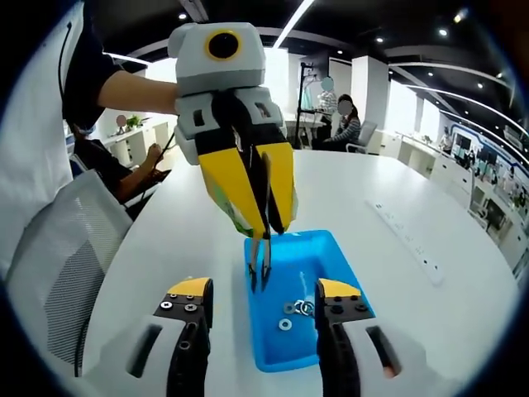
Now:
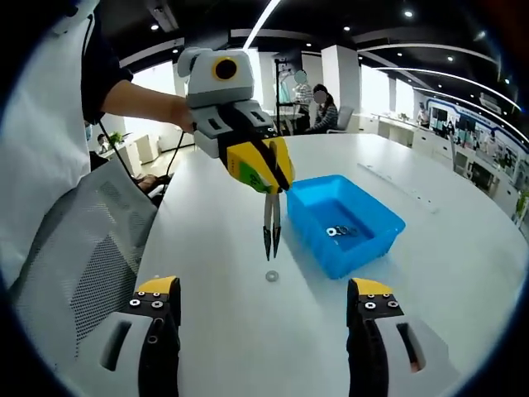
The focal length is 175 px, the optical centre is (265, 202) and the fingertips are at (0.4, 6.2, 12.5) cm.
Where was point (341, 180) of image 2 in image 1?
[327, 238]
